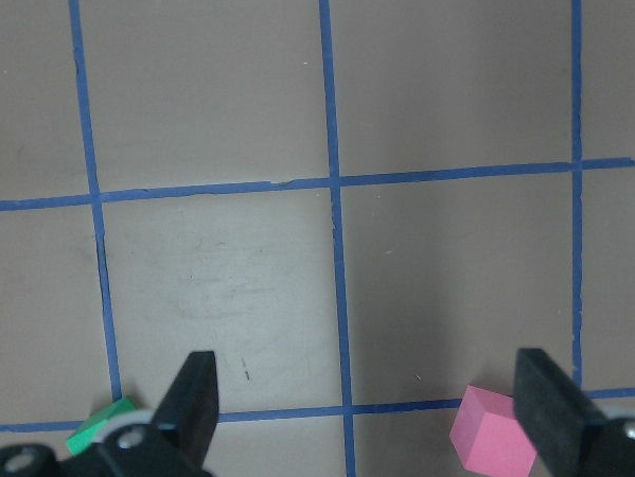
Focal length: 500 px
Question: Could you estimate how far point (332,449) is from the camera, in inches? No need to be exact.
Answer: Around 21 inches

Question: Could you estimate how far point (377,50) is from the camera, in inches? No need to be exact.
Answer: Around 19 inches

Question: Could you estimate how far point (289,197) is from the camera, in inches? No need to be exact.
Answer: Around 19 inches

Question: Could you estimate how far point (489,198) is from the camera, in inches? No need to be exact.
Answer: Around 19 inches

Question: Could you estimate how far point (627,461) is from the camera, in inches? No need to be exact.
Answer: Around 3 inches

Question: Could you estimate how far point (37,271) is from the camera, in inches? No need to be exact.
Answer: Around 20 inches

